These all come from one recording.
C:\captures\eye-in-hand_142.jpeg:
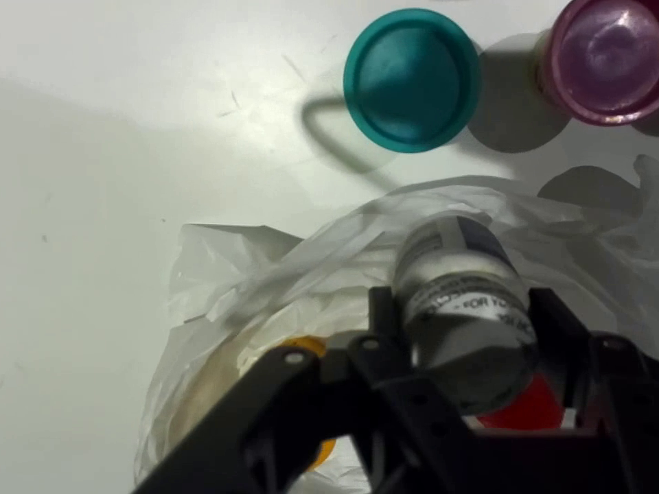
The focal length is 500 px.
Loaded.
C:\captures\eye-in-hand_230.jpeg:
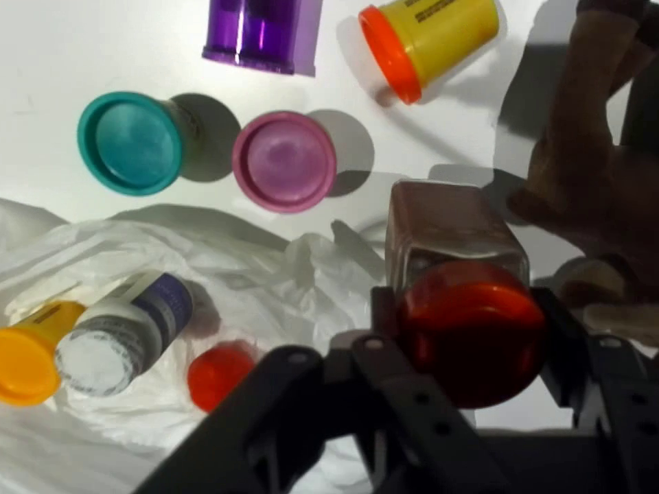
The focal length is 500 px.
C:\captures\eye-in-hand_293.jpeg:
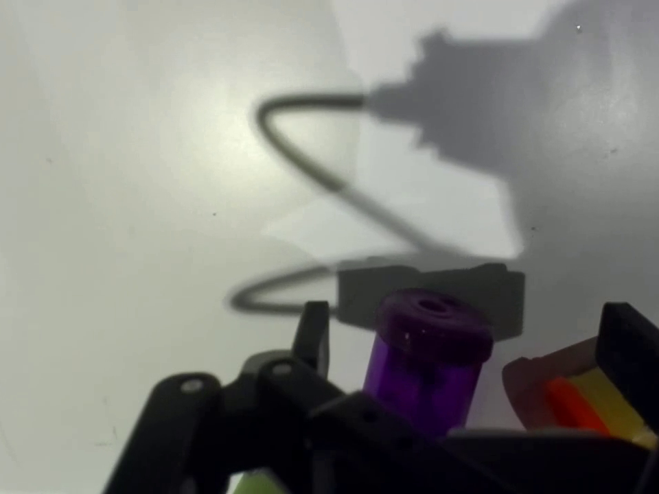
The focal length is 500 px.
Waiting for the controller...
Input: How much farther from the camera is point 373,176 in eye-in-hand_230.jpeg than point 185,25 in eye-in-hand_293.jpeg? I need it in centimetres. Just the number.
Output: 10.1
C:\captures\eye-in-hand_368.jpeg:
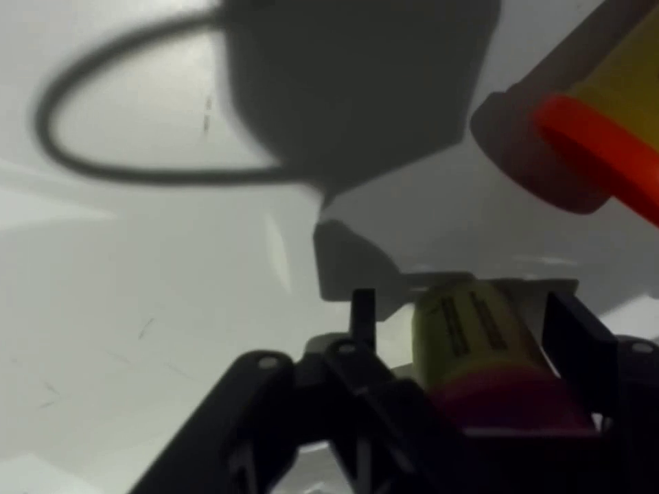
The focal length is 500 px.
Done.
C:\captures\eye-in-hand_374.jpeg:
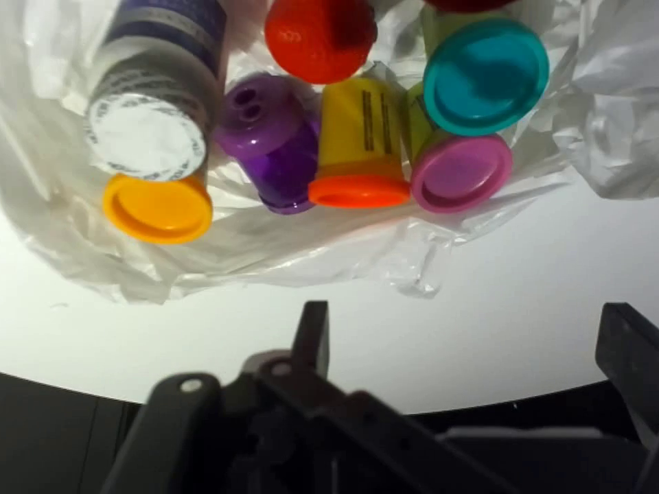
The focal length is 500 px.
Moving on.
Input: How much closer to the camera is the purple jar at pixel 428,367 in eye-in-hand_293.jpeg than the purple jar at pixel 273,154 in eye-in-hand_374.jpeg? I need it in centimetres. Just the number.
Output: 6.8
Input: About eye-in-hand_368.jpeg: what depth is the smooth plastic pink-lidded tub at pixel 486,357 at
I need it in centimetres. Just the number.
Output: 12.7
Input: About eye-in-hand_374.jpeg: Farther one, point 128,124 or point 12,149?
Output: point 12,149
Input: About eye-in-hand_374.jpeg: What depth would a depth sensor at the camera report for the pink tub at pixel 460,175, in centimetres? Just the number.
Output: 23.8
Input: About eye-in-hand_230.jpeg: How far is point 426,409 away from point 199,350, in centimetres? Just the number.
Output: 28.0
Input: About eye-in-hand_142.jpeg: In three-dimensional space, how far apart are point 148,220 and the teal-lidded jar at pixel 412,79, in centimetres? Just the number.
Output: 15.9
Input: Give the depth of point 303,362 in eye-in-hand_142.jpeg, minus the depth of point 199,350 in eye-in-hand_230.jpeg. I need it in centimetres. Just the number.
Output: -23.2
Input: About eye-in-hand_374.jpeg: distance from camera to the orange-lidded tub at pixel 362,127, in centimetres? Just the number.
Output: 23.6
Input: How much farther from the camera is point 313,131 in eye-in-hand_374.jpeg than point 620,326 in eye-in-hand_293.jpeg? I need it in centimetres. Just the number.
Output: 11.6
